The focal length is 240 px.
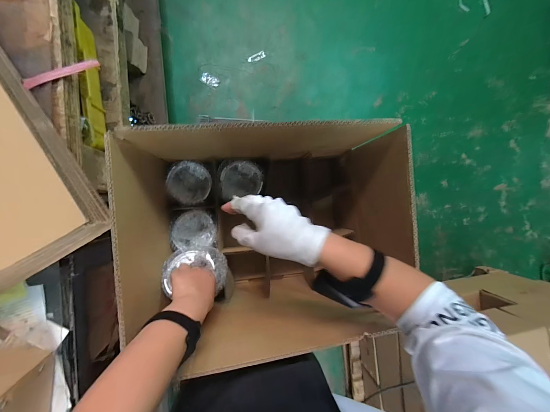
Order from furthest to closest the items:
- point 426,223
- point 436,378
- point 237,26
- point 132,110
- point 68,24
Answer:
point 426,223
point 237,26
point 132,110
point 68,24
point 436,378

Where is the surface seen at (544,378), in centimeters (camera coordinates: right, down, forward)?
(24.7, 15.8, 21.6)

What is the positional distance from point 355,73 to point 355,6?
33.5 cm

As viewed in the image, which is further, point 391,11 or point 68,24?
point 391,11

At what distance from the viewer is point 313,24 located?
1.245 meters

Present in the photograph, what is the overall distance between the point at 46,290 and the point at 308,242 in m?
0.427

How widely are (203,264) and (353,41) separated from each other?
143.2 cm

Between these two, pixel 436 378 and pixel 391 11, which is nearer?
pixel 436 378

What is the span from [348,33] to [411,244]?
1360 millimetres

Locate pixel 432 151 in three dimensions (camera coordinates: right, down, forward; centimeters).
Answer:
(88.3, -30.7, 132.5)

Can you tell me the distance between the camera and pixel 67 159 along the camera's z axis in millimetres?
366

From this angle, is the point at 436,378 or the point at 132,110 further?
the point at 132,110

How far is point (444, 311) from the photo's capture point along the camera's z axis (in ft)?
0.902

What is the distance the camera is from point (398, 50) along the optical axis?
4.215 ft

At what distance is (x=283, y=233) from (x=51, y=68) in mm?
463

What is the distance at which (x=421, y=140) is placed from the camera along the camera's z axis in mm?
1245

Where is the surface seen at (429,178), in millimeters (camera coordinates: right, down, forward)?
(994, -179, 1515)

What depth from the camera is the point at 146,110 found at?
94.7cm

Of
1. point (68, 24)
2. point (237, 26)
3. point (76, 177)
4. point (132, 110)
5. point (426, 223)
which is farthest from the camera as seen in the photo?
point (426, 223)

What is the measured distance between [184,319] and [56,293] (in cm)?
22.6

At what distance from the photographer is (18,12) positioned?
0.379 metres

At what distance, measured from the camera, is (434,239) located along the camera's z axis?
1.297 meters

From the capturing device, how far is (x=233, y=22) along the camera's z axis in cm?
118.3
